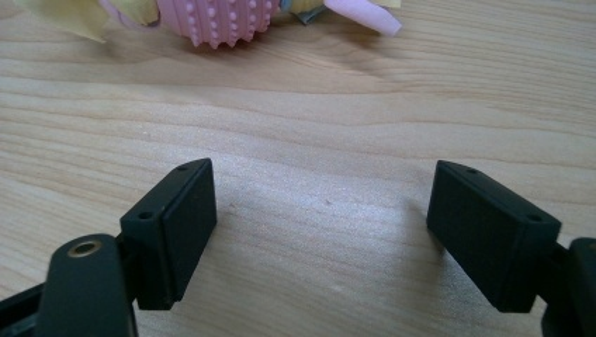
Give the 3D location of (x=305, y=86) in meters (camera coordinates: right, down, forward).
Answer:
(0.004, -0.035, 0.130)

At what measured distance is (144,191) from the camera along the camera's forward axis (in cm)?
10.6

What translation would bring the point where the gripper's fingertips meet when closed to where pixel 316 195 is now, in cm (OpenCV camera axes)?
(-0.2, 0.3, -0.6)

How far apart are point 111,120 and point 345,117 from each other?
0.307 ft

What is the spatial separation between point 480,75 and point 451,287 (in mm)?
94

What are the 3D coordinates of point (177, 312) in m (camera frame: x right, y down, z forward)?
(-0.035, 0.042, 0.089)

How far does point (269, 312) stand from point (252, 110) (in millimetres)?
75

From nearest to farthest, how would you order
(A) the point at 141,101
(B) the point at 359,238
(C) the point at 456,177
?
(C) the point at 456,177
(B) the point at 359,238
(A) the point at 141,101

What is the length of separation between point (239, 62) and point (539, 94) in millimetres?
130

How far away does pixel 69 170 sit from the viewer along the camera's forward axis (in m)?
0.11

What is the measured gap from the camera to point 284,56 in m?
0.14

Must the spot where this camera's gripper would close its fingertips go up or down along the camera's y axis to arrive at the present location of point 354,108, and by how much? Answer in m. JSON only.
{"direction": "up", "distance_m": 0.031}

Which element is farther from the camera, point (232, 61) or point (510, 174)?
point (232, 61)

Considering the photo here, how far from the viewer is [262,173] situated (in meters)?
0.11

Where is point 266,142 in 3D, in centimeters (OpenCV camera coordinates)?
(-1.2, -1.0, 11.7)

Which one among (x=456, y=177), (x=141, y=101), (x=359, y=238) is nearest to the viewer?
(x=456, y=177)

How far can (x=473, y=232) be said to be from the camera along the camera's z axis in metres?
0.07

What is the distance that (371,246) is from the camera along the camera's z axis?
0.10m

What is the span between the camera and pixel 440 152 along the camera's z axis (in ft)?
0.38

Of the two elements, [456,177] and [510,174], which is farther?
[510,174]

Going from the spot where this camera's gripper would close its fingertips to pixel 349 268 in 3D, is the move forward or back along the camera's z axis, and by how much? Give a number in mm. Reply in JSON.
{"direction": "back", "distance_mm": 18}

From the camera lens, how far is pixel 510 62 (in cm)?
13.8

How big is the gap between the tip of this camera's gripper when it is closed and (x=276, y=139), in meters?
0.03

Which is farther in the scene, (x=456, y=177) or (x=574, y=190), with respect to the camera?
(x=574, y=190)

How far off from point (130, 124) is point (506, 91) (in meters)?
0.16

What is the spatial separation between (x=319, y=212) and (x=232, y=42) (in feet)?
0.26

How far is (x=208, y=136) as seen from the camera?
0.388 feet
